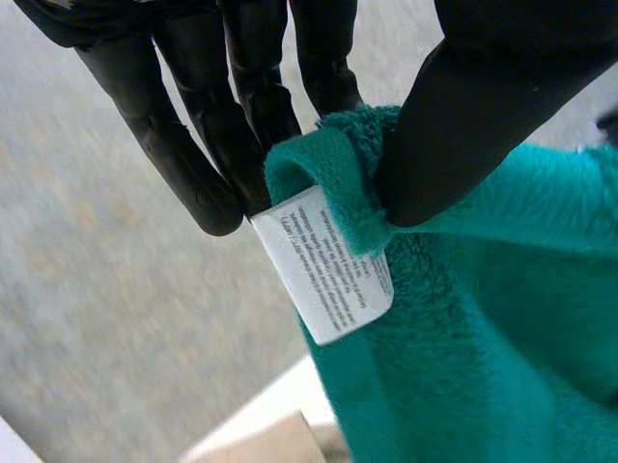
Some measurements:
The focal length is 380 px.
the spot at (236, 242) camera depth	27.1 inches
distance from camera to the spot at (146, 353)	25.3 inches
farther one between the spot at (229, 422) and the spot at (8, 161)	The spot at (229, 422)
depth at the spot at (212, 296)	26.7 inches
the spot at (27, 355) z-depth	23.1 inches
